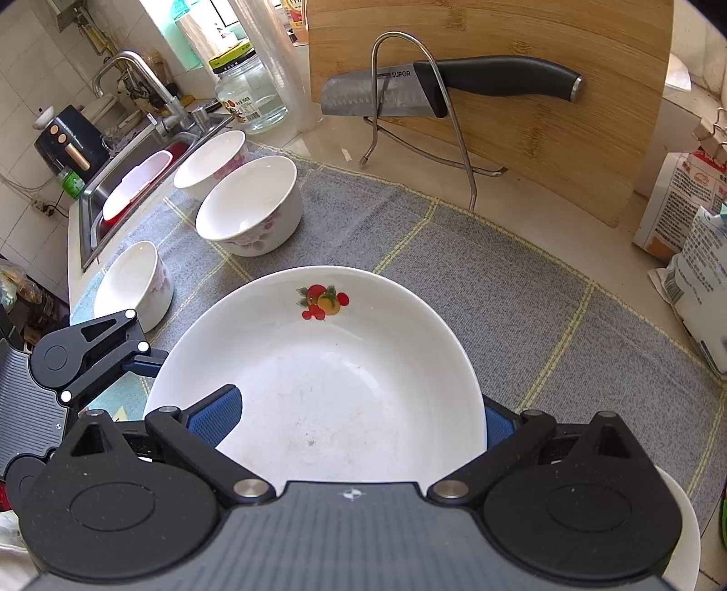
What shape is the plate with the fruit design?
The plate is round.
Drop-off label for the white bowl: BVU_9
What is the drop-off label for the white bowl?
BVU_9
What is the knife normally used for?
It is normally used for cutting and chopping food.
How far do you reckon the sink at pixel column 91, row 200 is from the bamboo cutting board at pixel column 568, row 137 in mm? Roughly is fine.
1219
how far away is the bamboo cutting board at pixel column 568, row 137 from the camera in this shot
(Unit: mm) Roughly is fine.
157
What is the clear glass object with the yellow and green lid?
It is a glass jar.
